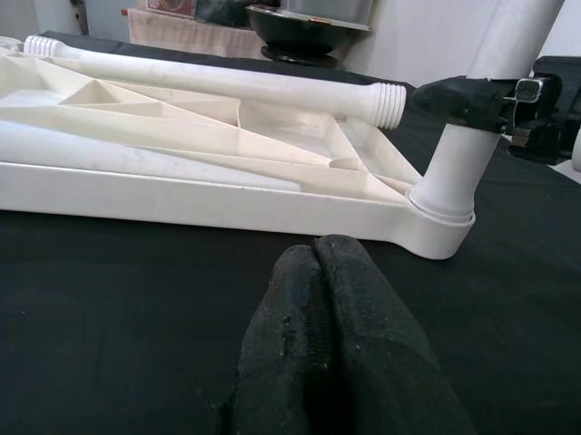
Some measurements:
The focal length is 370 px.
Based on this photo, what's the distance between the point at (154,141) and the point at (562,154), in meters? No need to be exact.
about 0.27 meters
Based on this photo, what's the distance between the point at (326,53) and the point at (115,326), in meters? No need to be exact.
about 1.12 meters
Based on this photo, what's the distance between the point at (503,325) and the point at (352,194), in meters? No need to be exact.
about 0.13 meters
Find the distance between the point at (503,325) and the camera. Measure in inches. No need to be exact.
about 9 inches
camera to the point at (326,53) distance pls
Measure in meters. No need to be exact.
about 1.12 meters
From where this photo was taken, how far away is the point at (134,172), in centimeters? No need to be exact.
about 23 centimeters
